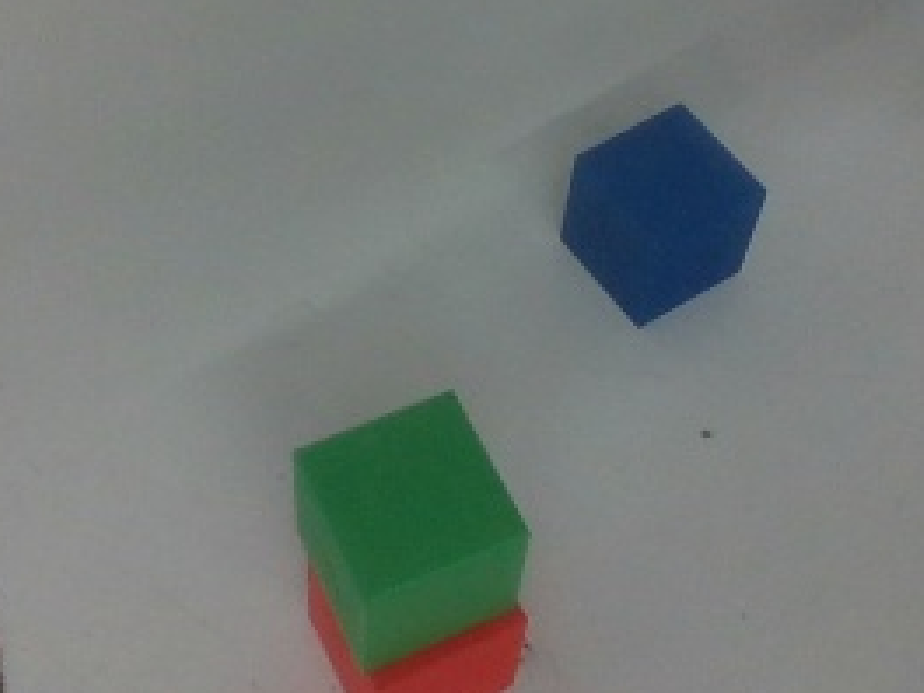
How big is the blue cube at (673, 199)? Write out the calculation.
Physical span ≈ 6.9 cm
Edge pixels: (589, 271), (730, 151)
Span in pixels = √((730 - 589)² + (271 - 151)²) = 185 px
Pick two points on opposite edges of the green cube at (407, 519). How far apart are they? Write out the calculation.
Physical span ≈ 6.5 cm
Edge pixels: (367, 424), (455, 633)
Span in pixels = √((455 - 367)² + (633 - 424)²) = 227 px
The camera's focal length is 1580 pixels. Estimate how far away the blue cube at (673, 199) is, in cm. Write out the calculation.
Depth = focal length × physical span / span in pixels = 1580 × 6.9 / 185 = 58.9 cm
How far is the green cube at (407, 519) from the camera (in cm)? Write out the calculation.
Depth = focal length × physical span / span in pixels = 1580 × 6.5 / 227 = 45.2 cm
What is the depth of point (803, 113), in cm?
64.4
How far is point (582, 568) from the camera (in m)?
0.528
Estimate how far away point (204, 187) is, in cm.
62.3
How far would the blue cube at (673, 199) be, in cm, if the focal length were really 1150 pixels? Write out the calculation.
Depth = focal length × physical span / span in pixels = 1150 × 6.9 / 185 = 42.9 cm
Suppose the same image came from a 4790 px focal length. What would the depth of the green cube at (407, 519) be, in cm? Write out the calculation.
Depth = focal length × physical span / span in pixels = 4790 × 6.5 / 227 = 137.2 cm
